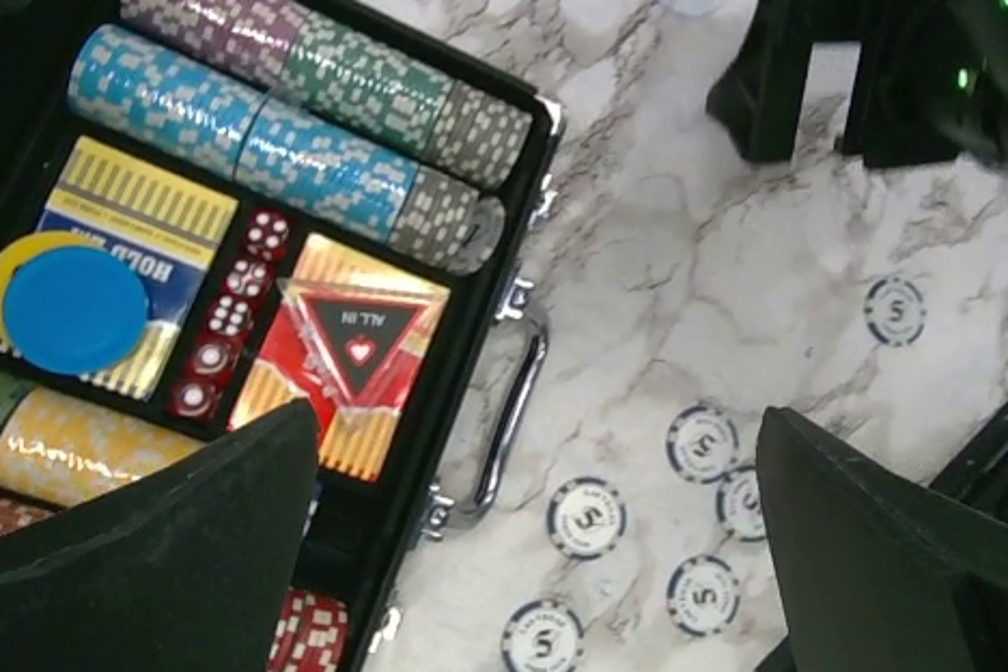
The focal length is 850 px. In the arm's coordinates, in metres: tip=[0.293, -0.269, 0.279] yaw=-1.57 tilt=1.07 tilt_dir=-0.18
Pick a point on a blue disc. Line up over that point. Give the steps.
Blue disc: at (76, 306)
Going straight down, the gripper lands at: (389, 449)
Gap right in the picture ≈ -0.122 m
Gap up in the picture ≈ 0.053 m
Picture right, in the arm's axes = (cos(yaw), sin(yaw)) = (cos(-1.57), sin(-1.57)) = (0.001, -1.000)
Picture up, in the arm's axes = (-sin(yaw), cos(yaw)) = (1.000, 0.001)
Move = gap right * picture right + gap up * picture up = -0.122 * (0.001, -1.000) + 0.053 * (1.000, 0.001) = (0.053, 0.122) m
New position = tip + move = (0.293, -0.269) + (0.053, 0.122) = (0.346, -0.147) m
Distance to move = sqrt(0.053^2 + 0.122^2) = 0.133 m
Lined up before the move (within 0.02 m)? 0.133 >= 0.02, so no
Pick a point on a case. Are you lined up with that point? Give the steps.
Case: at (14, 130)
Going straight down, the gripper lands at: (389, 449)
Gap right in the picture ≈ -0.149 m
Gap up in the picture ≈ 0.120 m
Picture right, in the arm's axes = (cos(yaw), sin(yaw)) = (cos(-1.57), sin(-1.57)) = (0.001, -1.000)
Picture up, in the arm's axes = (-sin(yaw), cos(yaw)) = (1.000, 0.001)
Move = gap right * picture right + gap up * picture up = -0.149 * (0.001, -1.000) + 0.120 * (1.000, 0.001) = (0.120, 0.149) m
New position = tip + move = (0.293, -0.269) + (0.120, 0.149) = (0.413, -0.120) m
Distance to move = sqrt(0.120^2 + 0.149^2) = 0.191 m
Lined up (within 0.02 m)? 0.191 >= 0.02, so no
